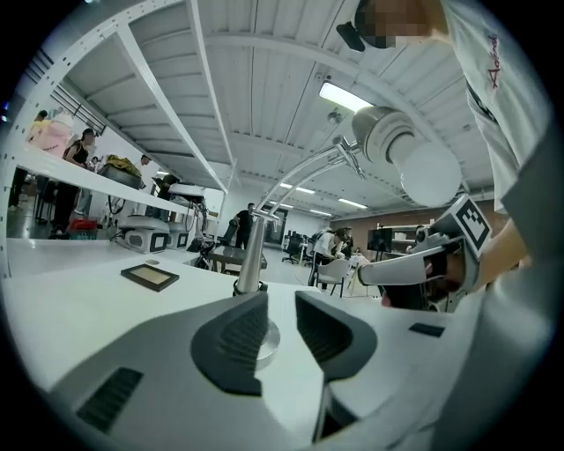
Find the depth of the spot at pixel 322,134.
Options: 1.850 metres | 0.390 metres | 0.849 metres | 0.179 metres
1.850 metres
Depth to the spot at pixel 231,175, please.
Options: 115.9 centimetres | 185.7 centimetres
185.7 centimetres
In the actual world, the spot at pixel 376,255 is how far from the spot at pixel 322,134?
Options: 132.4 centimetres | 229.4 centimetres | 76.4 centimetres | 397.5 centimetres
397.5 centimetres
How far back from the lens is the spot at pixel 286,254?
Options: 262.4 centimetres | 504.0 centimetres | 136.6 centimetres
504.0 centimetres
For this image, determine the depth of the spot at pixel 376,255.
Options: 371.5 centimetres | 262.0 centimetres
371.5 centimetres
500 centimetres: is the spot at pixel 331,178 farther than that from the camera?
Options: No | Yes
No
